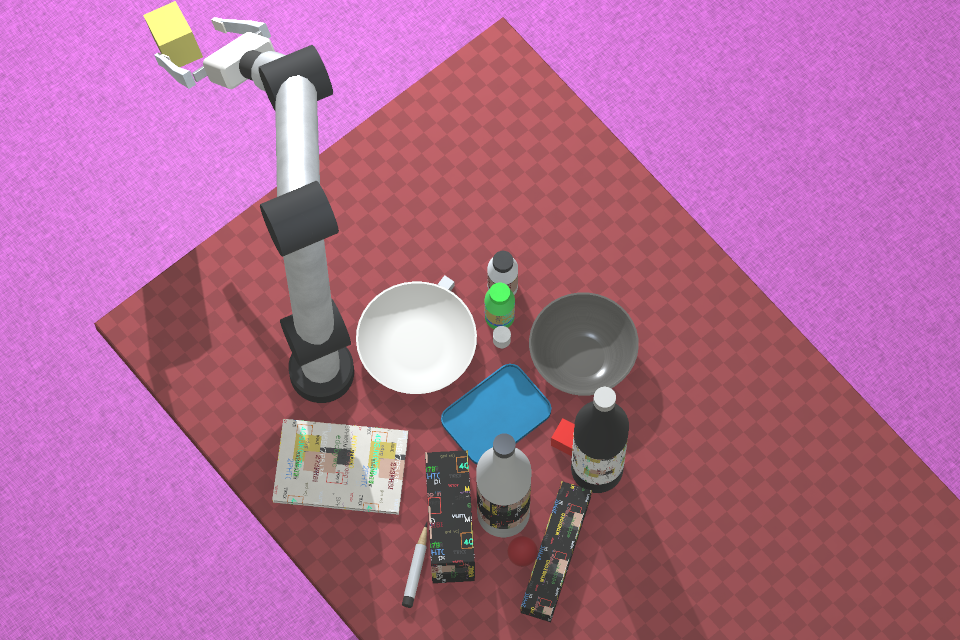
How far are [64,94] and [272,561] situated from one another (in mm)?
957

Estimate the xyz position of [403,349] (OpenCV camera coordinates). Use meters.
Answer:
(-0.113, 0.043, 4.162)

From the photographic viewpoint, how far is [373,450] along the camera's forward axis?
4098mm

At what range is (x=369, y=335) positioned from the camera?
415.7 centimetres

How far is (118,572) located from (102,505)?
0.401 ft

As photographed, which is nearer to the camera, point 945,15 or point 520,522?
point 520,522

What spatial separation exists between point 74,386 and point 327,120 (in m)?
0.660

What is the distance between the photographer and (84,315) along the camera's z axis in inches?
193.35

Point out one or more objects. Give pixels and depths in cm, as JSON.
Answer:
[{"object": "bottle", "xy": [503, 271], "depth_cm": 411.1}]

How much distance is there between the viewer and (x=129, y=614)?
4.714m

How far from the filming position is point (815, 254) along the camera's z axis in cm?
494.8

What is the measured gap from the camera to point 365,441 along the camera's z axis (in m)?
4.103

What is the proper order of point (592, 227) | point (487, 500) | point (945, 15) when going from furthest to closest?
point (945, 15) → point (592, 227) → point (487, 500)

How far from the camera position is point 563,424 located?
13.406ft

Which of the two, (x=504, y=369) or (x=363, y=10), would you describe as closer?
(x=504, y=369)

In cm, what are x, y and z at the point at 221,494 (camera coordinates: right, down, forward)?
(-43.8, 29.6, 479.0)

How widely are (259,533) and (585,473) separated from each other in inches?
36.29

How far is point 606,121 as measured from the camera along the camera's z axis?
16.549 feet
